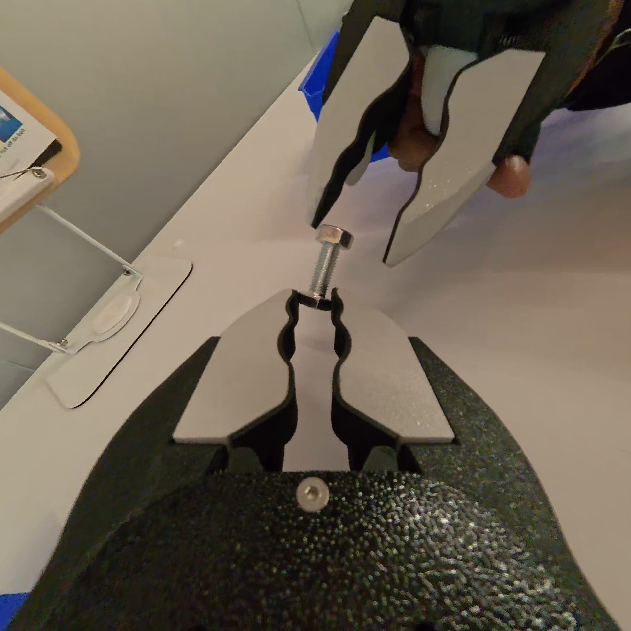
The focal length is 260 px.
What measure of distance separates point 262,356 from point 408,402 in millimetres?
47

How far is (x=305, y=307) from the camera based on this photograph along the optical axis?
0.240 meters

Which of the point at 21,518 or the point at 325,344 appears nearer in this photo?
the point at 325,344

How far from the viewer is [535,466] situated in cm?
12.4

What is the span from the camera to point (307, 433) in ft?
0.575

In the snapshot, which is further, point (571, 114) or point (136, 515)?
point (571, 114)

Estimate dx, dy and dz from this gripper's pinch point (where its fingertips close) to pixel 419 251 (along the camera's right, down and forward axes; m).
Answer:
(0.087, -0.044, 0.079)

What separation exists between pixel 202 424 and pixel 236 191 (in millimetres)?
478

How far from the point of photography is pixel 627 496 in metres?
0.108

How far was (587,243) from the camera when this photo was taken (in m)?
0.171

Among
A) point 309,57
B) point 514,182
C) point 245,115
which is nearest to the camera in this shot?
point 514,182

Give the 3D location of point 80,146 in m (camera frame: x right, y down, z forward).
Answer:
(-0.366, -0.263, 0.412)

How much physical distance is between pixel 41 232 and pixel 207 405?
0.510 metres

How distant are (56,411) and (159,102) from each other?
54.2cm

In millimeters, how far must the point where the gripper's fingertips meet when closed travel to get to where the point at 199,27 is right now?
731

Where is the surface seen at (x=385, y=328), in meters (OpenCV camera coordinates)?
(0.027, 0.005, 0.101)

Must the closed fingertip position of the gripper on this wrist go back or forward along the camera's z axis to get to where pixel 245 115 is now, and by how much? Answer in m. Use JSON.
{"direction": "forward", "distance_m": 0.506}

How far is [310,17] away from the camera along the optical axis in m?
0.783

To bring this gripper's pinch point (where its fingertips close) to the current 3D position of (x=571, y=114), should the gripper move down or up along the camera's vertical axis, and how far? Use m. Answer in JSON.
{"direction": "up", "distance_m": 0.173}

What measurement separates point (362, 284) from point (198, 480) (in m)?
0.195

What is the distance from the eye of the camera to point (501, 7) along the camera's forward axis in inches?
3.91

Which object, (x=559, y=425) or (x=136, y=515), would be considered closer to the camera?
(x=136, y=515)

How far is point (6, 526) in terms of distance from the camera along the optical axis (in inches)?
9.35

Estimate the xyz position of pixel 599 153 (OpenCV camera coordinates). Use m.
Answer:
(0.220, -0.125, 0.205)

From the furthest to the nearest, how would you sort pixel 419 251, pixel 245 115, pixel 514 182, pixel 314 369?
pixel 245 115 → pixel 419 251 → pixel 314 369 → pixel 514 182

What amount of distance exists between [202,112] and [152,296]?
44.9 centimetres

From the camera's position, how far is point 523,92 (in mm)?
99
